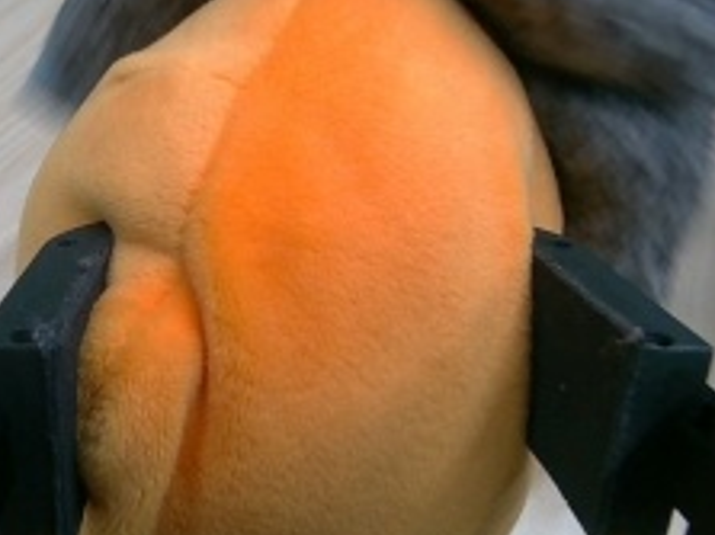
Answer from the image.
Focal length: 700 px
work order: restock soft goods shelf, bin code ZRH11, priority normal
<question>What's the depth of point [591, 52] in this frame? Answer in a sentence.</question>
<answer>Its depth is about 12cm.</answer>
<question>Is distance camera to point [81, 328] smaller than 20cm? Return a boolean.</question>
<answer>true</answer>
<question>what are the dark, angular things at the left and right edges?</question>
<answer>they look like the two black jaws of the gripper.</answer>
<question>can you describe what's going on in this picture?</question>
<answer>a soft, fuzzy tan and orange object fills most of the view, with a black gripper jaw on either side of it. behind it there's something dark, greyish and furry-looking that's blurry, on a pale surface.</answer>
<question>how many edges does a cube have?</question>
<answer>twelve edges</answer>
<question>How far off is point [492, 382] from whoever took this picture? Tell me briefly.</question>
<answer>9cm from the camera.</answer>
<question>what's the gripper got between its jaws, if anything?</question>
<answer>a soft, fuzzy tan-orange thing</answer>
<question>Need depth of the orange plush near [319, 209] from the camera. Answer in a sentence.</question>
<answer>The depth is 8cm.</answer>
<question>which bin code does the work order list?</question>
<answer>the work order lists bin code ZRH11.</answer>
